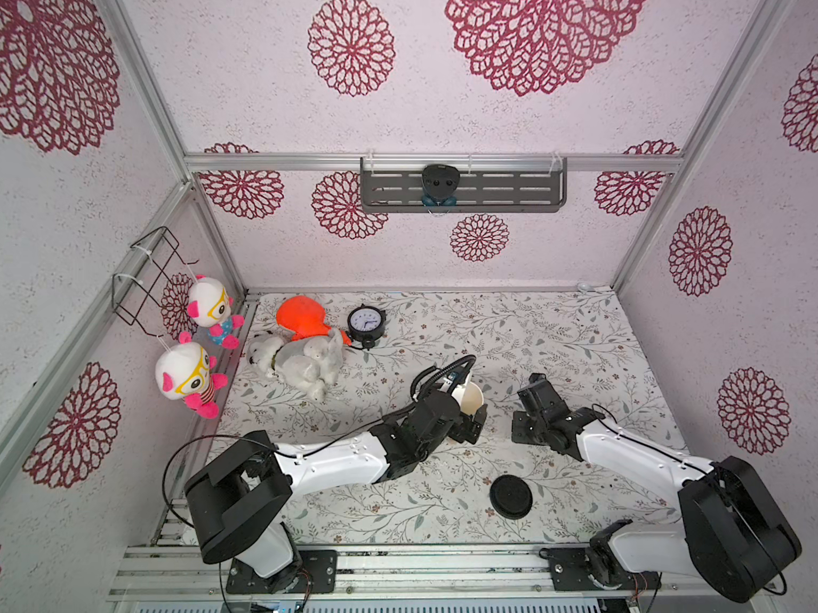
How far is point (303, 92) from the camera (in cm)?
84.3
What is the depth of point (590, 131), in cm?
91.3
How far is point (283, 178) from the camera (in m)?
0.993
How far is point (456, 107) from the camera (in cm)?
86.9
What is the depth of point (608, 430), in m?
0.597
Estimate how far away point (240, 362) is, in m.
1.075
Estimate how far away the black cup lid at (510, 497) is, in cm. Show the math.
True span ≈ 9.3 cm
Edge pixels: (488, 497), (532, 497)
Span in pixels = 532 − 488 = 44 px
Focal length ≈ 400 px
Depth = focal length × true span ÷ span in pixels = 400 × 9.3 ÷ 44 = 84.5 cm
